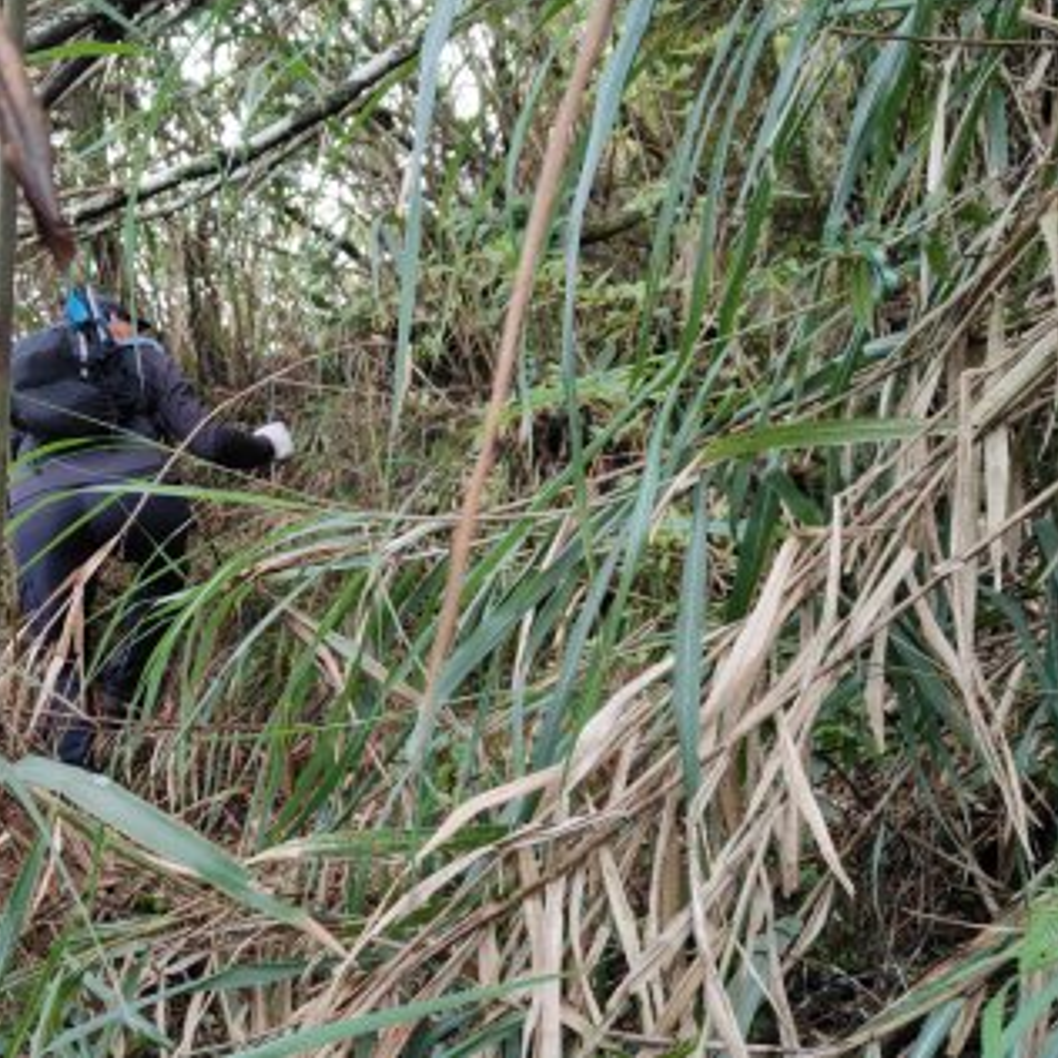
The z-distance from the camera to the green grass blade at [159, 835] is 362.9 centimetres.
